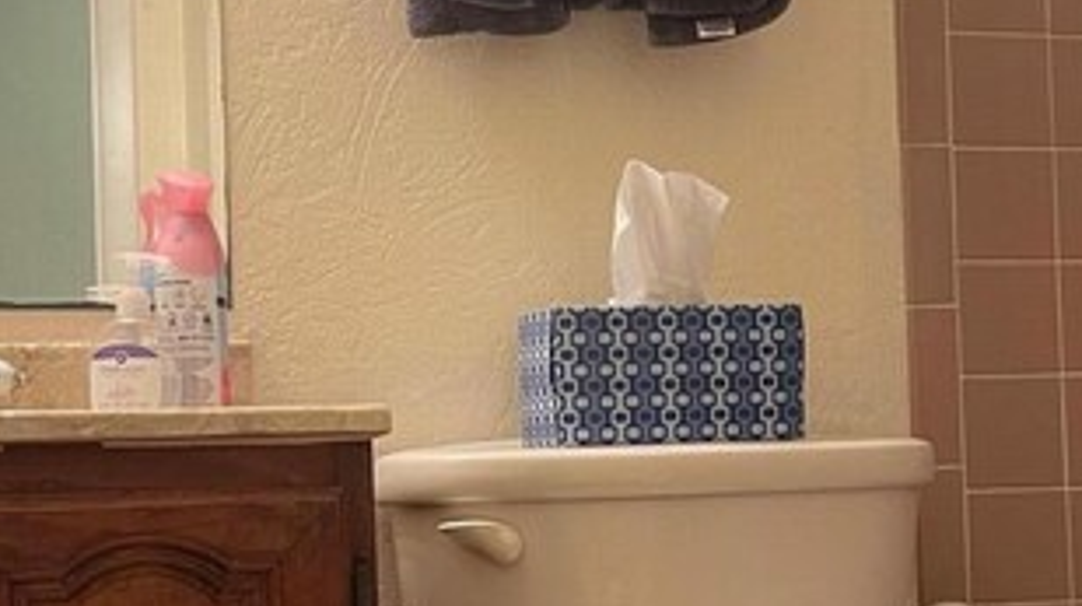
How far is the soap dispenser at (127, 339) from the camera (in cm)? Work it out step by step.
Edge pixels: (127, 277), (126, 413)
Physical size ≈ 11.1 cm
Apparent size = √((127 − 126)² + (413 − 277)²) = 136 px
Focal length ≈ 2250 px
Depth = focal length × physical size ÷ apparent size = 2250 × 11.1 ÷ 136 = 183.6 cm
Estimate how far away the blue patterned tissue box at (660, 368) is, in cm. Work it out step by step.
Edge pixels: (516, 375), (805, 375)
Physical size ≈ 24.8 cm
Apparent size = 805 − 516 = 289 px
Depth = focal length × physical size ÷ apparent size = 2250 × 24.8 ÷ 289 = 193.1 cm
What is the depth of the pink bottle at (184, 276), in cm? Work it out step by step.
Edge pixels: (172, 173), (206, 408)
Physical size ≈ 19.8 cm
Apparent size = √((206 − 172)² + (408 − 173)²) = 237 px
Depth = focal length × physical size ÷ apparent size = 2250 × 19.8 ÷ 237 = 188.0 cm
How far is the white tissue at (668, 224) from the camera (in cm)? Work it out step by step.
Edge pixels: (642, 161), (642, 305)
Physical size ≈ 12.6 cm
Apparent size = 305 − 161 = 144 px
Depth = focal length × physical size ÷ apparent size = 2250 × 12.6 ÷ 144 = 196.9 cm
